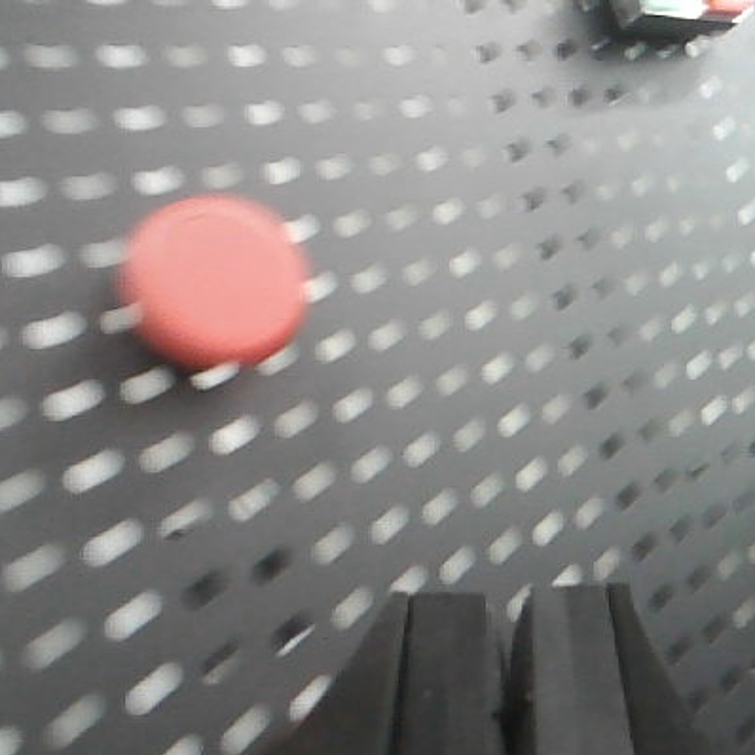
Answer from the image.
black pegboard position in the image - (547, 287)
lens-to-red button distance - 7.8 inches.
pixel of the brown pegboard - No brown pegboard in view.
